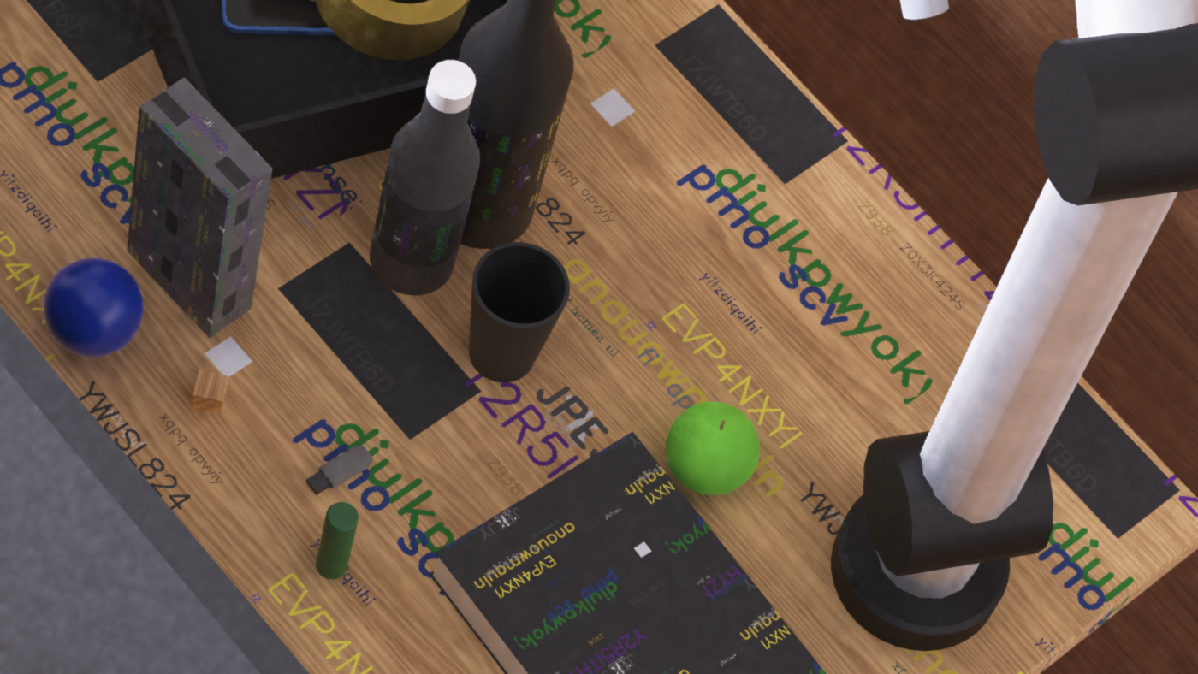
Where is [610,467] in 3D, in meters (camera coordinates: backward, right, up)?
(-2.398, 0.008, -0.088)

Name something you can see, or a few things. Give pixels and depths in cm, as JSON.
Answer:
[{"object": "bottle", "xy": [428, 187], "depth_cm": 235.6}, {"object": "cylinder", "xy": [336, 540], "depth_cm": 231.3}]

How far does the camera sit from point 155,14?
250.4 cm

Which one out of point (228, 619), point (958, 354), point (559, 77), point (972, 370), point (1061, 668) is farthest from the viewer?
point (1061, 668)

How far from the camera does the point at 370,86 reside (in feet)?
8.373

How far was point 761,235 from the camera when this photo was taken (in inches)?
100.29

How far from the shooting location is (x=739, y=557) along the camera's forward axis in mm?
2422

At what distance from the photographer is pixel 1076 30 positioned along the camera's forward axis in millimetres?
2812

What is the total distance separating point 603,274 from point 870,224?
7.99 inches

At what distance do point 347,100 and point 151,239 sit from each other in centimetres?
16.8

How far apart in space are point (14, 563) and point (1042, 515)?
2.197 feet

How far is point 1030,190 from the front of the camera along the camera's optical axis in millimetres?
2984

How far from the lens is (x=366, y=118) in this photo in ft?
8.146

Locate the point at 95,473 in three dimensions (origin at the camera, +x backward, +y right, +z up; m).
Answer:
(-1.854, -0.261, -0.071)

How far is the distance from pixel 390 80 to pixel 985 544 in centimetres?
56.9

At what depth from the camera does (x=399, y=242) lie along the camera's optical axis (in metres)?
2.423

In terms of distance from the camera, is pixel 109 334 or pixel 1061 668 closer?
pixel 109 334

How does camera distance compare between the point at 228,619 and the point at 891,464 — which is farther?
the point at 891,464
